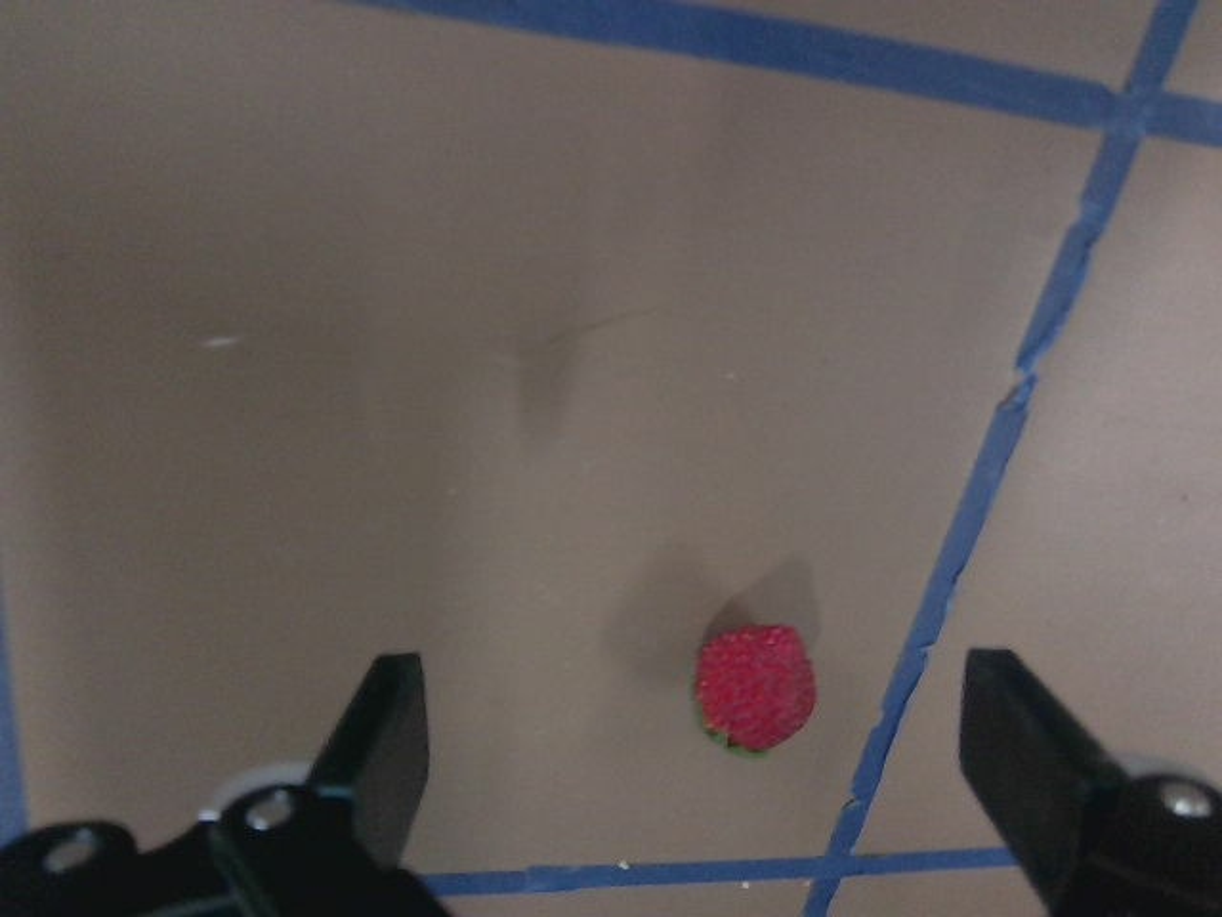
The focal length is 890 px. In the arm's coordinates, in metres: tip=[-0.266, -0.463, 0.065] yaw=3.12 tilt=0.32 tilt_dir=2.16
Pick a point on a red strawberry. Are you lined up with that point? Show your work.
Red strawberry: pixel (753, 673)
Spot straight below the gripper: (626, 490)
Gap right in the image ≈ 0.028 m
Gap up in the image ≈ -0.044 m
Image right, in the arm's axes = (cos(yaw), sin(yaw)) = (cos(3.12), sin(3.12)) = (-1.000, 0.022)
Image up, in the arm's axes = (-sin(yaw), cos(yaw)) = (-0.022, -1.000)
Move = gap right · image right + gap up · image up = 0.028 · (-1.000, 0.022) + (-0.044) · (-0.022, -1.000) = (-0.027, 0.045) m
Target = tip + move = (-0.266, -0.463) + (-0.027, 0.045) = (-0.293, -0.418) m
Length of the move = √((-0.027)² + 0.045²) = 0.052 m
Lined up (within 0.02 m)? 0.052 ≥ 0.02, so no
